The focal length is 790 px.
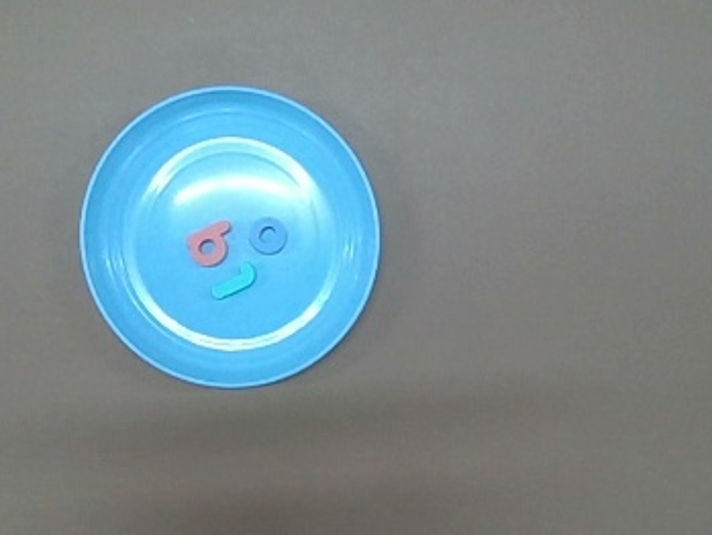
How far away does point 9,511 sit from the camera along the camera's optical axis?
0.536 meters

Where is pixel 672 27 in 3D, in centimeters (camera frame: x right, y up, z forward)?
(21.1, 16.0, 56.4)

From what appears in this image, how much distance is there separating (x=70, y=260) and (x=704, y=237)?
0.440 m

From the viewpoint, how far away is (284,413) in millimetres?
550

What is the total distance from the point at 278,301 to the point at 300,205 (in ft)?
0.219

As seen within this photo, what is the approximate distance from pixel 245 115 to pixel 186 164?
0.051 m

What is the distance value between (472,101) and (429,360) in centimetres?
17.9

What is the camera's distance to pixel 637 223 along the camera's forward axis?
1.858 ft

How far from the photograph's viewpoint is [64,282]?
53.5cm

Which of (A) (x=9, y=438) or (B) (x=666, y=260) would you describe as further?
(B) (x=666, y=260)

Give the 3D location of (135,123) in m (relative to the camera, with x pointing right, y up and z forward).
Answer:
(-0.142, 0.092, 0.508)

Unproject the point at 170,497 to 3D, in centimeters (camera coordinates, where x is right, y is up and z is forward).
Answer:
(-13.3, -16.4, 54.5)

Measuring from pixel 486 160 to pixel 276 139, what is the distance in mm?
144

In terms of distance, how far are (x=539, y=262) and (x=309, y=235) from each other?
0.161m

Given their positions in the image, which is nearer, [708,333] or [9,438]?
[9,438]

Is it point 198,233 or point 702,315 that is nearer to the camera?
point 198,233

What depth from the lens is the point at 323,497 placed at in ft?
1.819

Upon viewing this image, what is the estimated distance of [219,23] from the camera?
0.539 meters

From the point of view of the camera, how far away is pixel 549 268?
0.562 metres

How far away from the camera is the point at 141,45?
0.535 meters

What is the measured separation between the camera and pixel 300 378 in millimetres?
550
